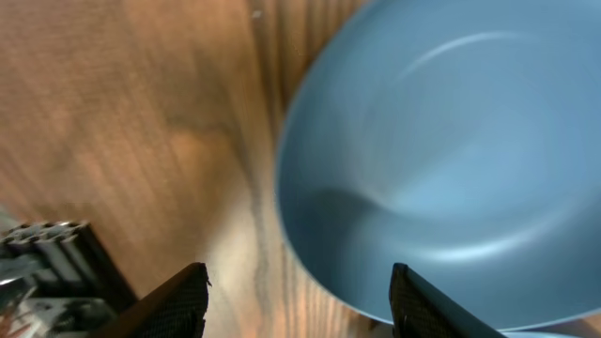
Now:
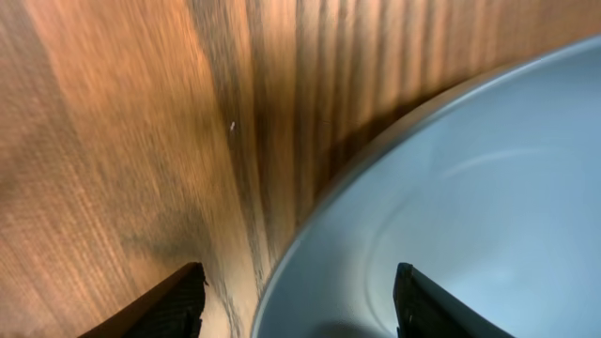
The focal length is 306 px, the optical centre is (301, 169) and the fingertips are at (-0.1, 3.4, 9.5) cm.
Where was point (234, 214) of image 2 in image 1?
[256, 95]
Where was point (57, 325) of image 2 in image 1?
[116, 197]
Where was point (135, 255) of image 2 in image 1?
[178, 133]
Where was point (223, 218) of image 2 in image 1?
[247, 98]
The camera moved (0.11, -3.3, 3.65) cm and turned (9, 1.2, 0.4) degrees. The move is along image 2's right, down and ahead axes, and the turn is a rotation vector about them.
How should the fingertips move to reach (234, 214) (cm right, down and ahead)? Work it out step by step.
Match in image 1: (256, 95)
Lens distortion: small
Without the rotation = (256, 95) rotated by (-9, -1.2, -0.4) degrees = (250, 145)
Disparity in y = 145 − 214 = -69 px
Pixels from centre = 145 − 169 = -24 px
Depth = (focal length × move down − pixels from centre × move ahead) ÷ disparity = (306 × (-3.3) − (-24) × 3.65) ÷ (-69) = (-1009.8 − (-87.6)) ÷ (-69) = -922.2 ÷ (-69) = 13.4 cm
Right of the camera = (x − centre x) × depth ÷ focal length = (234 − 301) × 13.4 ÷ 306 = -2.9 cm
Down from the camera = (y − centre y) × depth ÷ focal length = (214 − 169) × 13.4 ÷ 306 = 2.0 cm
Offset = (right, down, depth) − fingertips = (-2.9, 2.0, 13.4) − (-0.1, 3.4, 9.5) = (-2.8, -1.4, 3.9) cm
Would the fingertips close on that exact spot? no
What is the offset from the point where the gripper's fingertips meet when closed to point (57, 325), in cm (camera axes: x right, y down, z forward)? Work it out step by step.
Match in image 1: (116, 197)
Lens distortion: small
Without the rotation = (116, 197) rotated by (-9, -1.2, -0.4) degrees = (102, 249)
Disparity in y = 249 − 325 = -76 px
Pixels from centre = 249 − 169 = 80 px
Depth = (focal length × move down − pixels from centre × move ahead) ÷ disparity = (306 × (-3.3) − 80 × 3.65) ÷ (-76) = (-1009.8 − 292) ÷ (-76) = -1301.8 ÷ (-76) = 17.1 cm
Right of the camera ≈ -13.8 cm
Down from the camera ≈ 8.8 cm
Offset = (right, down, depth) − fingertips = (-13.8, 8.8, 17.1) − (-0.1, 3.4, 9.5) = (-13.7, 5.4, 7.6) cm
Would the fingertips close on that exact spot? no
